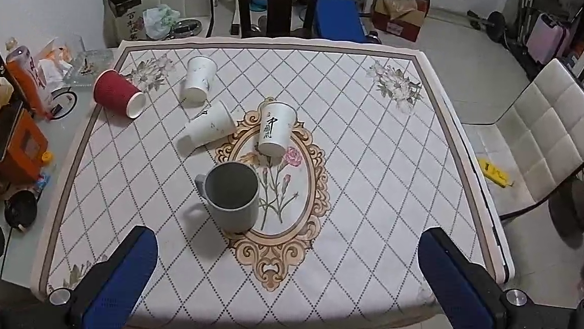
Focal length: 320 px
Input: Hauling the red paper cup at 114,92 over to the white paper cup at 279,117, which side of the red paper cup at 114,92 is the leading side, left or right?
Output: Right
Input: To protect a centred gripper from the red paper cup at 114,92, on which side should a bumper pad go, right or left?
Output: Left
